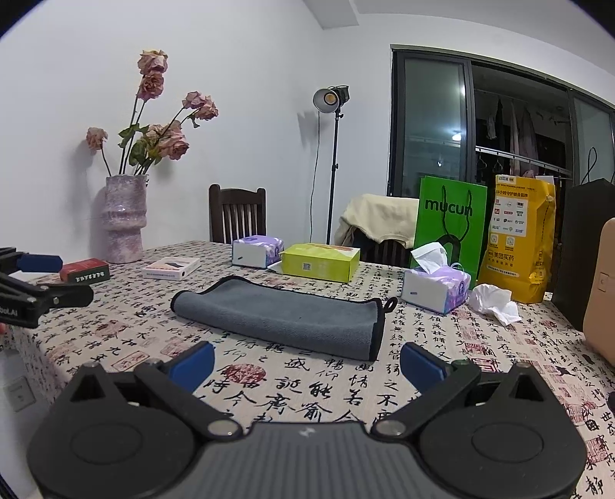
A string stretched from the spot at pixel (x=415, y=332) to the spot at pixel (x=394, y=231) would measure 1.20 m.
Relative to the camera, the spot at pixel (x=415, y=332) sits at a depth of 0.40 m.
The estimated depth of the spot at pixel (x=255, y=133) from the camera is 1.36 m.
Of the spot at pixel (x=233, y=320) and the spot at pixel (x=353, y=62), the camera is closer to the spot at pixel (x=233, y=320).
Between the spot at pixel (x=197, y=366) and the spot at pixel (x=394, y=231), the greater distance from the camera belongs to the spot at pixel (x=394, y=231).
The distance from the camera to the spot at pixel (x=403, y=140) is 1.97 m.
